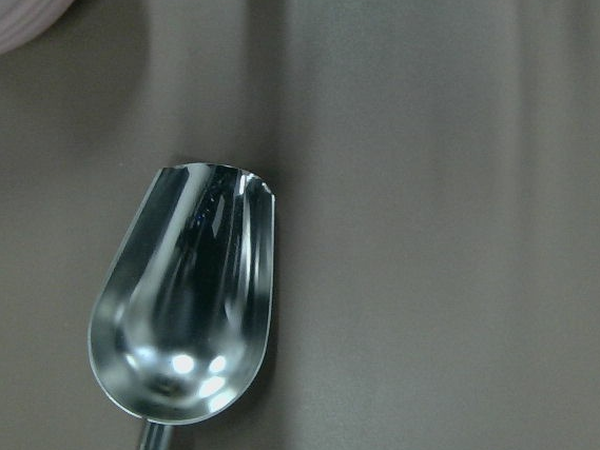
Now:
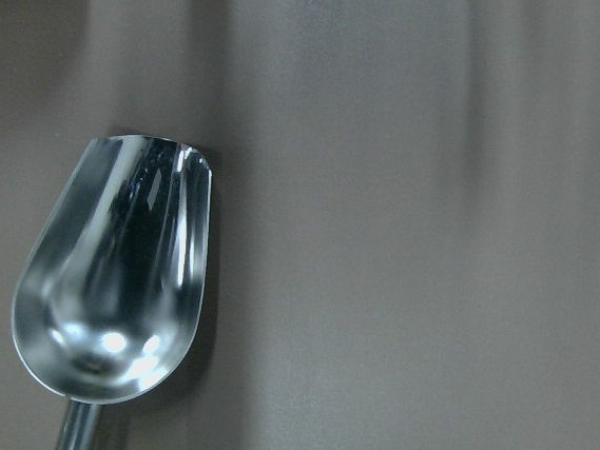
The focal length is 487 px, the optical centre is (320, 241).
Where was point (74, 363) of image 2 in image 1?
[146, 385]
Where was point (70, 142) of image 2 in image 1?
[134, 171]
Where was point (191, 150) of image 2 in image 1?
[253, 176]
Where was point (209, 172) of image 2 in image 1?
[272, 197]
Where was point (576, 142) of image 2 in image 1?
out of view
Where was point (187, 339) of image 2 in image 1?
[255, 358]
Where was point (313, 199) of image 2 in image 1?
[369, 218]
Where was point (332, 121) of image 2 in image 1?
[385, 141]
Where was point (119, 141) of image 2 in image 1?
[183, 170]
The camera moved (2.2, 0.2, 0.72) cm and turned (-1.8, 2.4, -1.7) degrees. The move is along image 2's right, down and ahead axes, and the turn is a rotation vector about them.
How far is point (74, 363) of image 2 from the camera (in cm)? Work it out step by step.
Same point in image 1: (146, 385)
Lens distortion: small
With the camera's turn undone = (146, 385) rotated by (1.8, -2.4, 1.7) degrees = (120, 365)
Disparity in x = 120 − 74 = 46 px
Pixels from centre = 120 − 320 = -200 px
Depth = (focal length × move right − pixels from centre × move ahead) / disparity = (487 × 2.2 − (-200) × 0.72) / 46 = (1071.4 − (-144)) / 46 = 1215.4 / 46 = 26.4 cm
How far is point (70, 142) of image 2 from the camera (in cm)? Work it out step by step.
Same point in image 1: (134, 171)
Lens distortion: small
With the camera's turn undone = (134, 171) rotated by (1.8, -2.4, 1.7) degrees = (112, 148)
Disparity in x = 112 − 70 = 42 px
Pixels from centre = 112 − 320 = -208 px
Depth = (focal length × move right − pixels from centre × move ahead) / disparity = (487 × 2.2 − (-208) × 0.72) / 42 = (1071.4 − (-149.76)) / 42 = 1221.16 / 42 = 29.1 cm
